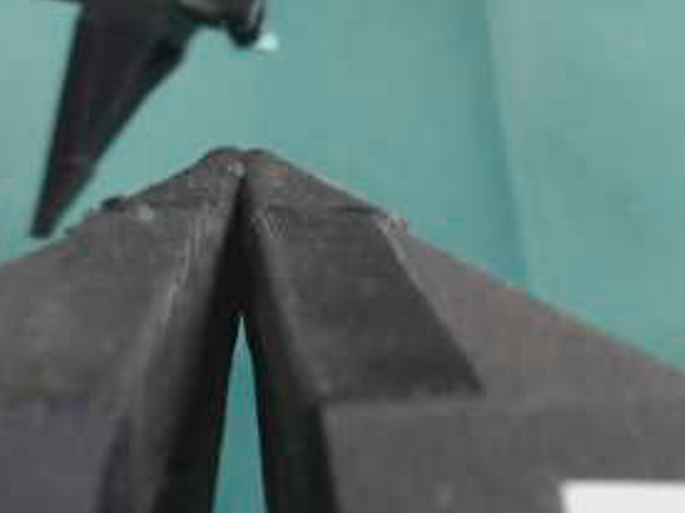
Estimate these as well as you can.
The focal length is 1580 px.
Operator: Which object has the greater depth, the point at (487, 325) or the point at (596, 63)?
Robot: point at (596, 63)
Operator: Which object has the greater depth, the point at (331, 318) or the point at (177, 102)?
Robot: point at (177, 102)
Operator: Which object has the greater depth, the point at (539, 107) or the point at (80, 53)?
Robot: point at (539, 107)
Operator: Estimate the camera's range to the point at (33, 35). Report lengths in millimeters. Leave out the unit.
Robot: 610
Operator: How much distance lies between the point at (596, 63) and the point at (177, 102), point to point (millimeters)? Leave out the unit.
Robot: 166
